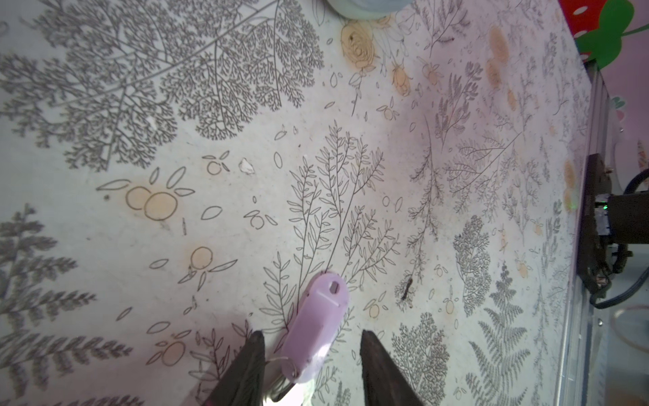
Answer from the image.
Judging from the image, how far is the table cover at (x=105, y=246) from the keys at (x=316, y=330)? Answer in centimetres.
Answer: Approximately 8.8 cm.
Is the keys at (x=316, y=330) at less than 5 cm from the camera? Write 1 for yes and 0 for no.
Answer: 0
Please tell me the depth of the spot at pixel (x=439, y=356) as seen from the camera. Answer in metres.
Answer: About 0.156 m from the camera.
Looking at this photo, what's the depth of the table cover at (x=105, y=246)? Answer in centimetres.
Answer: Approximately 8.0 cm.
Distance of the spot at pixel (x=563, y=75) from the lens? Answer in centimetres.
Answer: The spot at pixel (x=563, y=75) sits about 33.3 cm away.
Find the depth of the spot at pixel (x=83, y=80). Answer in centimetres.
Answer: 8.1 cm.
